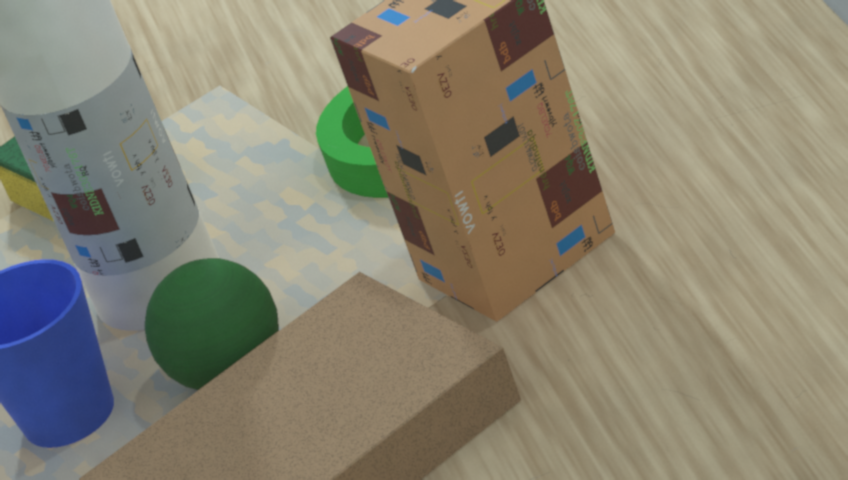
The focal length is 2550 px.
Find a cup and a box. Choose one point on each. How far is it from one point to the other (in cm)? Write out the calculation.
Cup: pixel (52, 360), depth ~ 132.4 cm
Box: pixel (476, 144), depth ~ 129.1 cm
Gap across the image ~ 24.6 cm
Depth gap = 132.4 - 129.1 = 3.3 cm
Distance = sqrt(gap across the image**2 + depth gap**2) = sqrt(24.6**2 + 3.3**2) = 24.8 cm
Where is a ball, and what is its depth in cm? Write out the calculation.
Position in the image: (207, 319)
Opposite edges: (152, 354), (257, 277)
Apparent size = sqrt((257 - 152)**2 + (354 - 277)**2) = 130 px
Actual size ~ 6.8 cm
Depth = focal length * actual size / apparent size = 2550 * 6.8 / 130 = 133.4 cm
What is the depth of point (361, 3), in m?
1.652
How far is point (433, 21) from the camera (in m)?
1.281
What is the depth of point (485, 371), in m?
1.260
